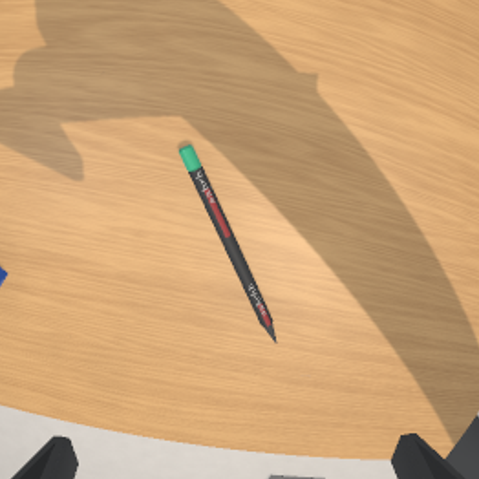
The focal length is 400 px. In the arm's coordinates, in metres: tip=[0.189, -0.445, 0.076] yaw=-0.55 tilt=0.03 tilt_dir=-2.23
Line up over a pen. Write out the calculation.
Pen: at (227, 236)
Going straight down, the gripper lands at: (230, 258)
Error right in the image ~ -0.002 m
Error up in the image ~ 0.015 m
Image right, in the arm's axes = (cos(yaw), sin(yaw)) = (cos(-0.55), sin(-0.55)) = (0.853, -0.523)
Image up, in the arm's axes = (-sin(yaw), cos(yaw)) = (0.523, 0.853)
Move = error right * image right + error up * image up = -0.002 * (0.853, -0.523) + 0.015 * (0.523, 0.853) = (0.006, 0.014) m
New position = tip + move = (0.189, -0.445) + (0.006, 0.014) = (0.195, -0.431) m
Length of the move = sqrt(0.006**2 + 0.014**2) = 0.015 m
Lined up to begin with (within 0.02 m)? 0.015 < 0.02, so yes
